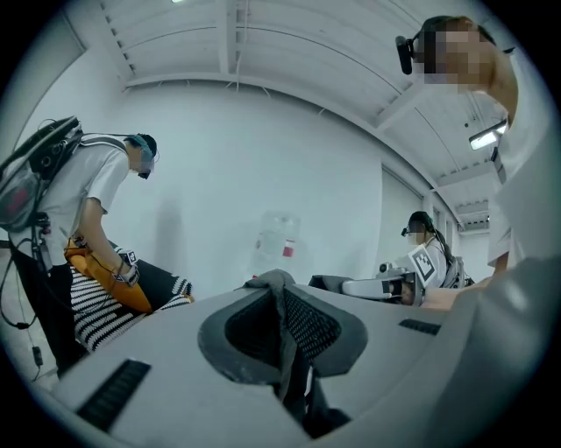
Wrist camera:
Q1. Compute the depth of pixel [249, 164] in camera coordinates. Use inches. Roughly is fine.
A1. 43 inches

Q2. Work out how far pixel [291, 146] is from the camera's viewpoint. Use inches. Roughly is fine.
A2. 47 inches

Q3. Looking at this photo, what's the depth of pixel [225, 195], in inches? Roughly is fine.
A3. 41 inches

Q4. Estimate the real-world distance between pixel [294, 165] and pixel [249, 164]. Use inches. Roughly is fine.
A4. 16 inches

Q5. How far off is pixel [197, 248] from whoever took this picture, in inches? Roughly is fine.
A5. 37 inches

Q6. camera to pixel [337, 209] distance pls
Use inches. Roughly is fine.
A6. 47 inches

